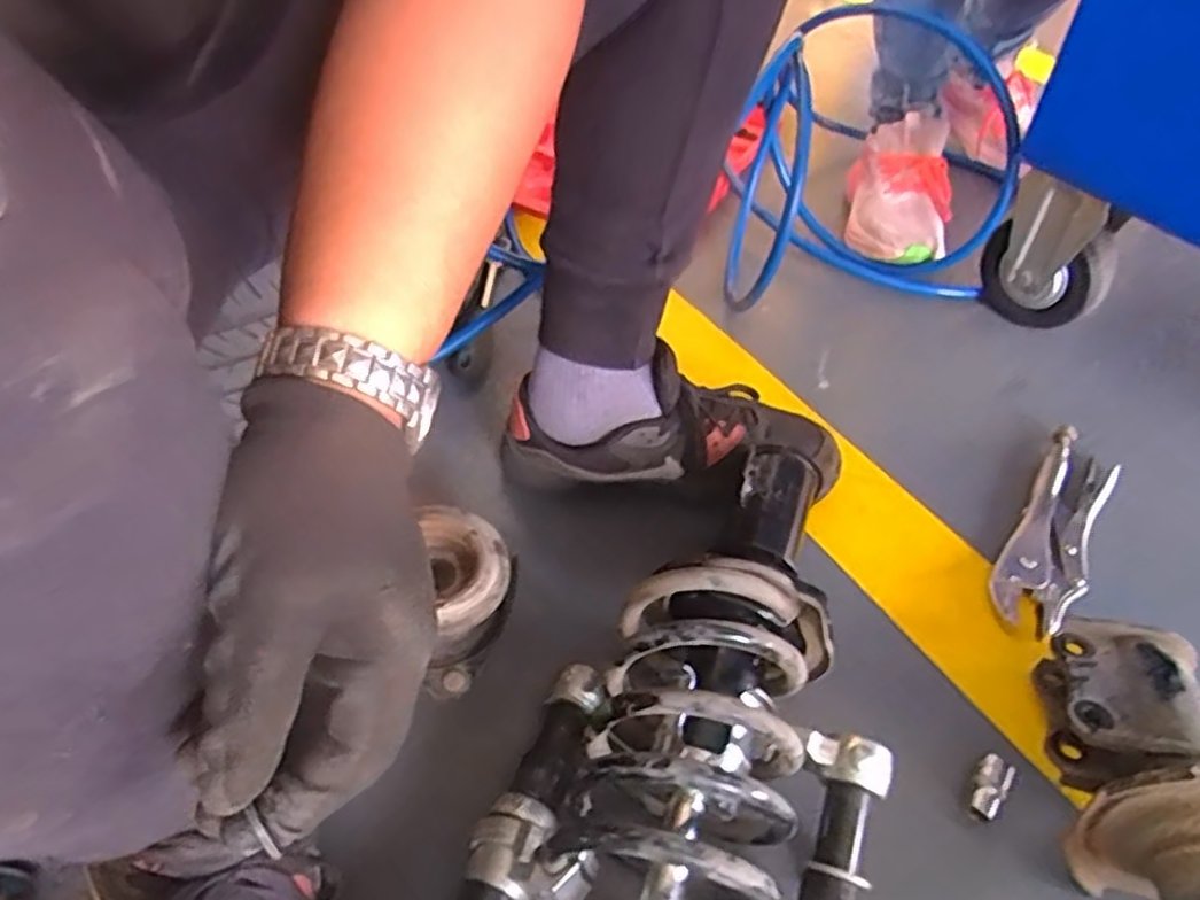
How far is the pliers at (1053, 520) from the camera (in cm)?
65.1
